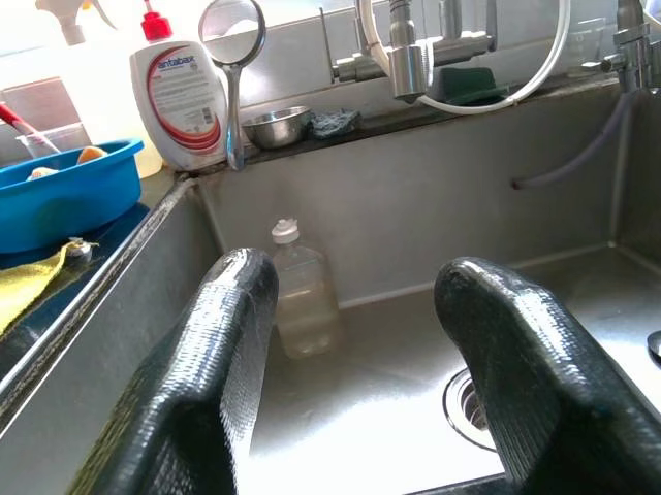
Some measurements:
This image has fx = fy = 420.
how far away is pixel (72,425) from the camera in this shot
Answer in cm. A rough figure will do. Approximately 20 cm
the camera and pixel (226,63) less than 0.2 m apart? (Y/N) N
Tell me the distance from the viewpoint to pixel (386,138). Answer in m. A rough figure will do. Approximately 0.49 m
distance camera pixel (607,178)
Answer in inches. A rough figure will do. Approximately 21 in
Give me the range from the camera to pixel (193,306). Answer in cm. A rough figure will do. Approximately 7 cm
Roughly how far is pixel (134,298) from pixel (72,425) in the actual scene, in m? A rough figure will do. Approximately 0.10 m
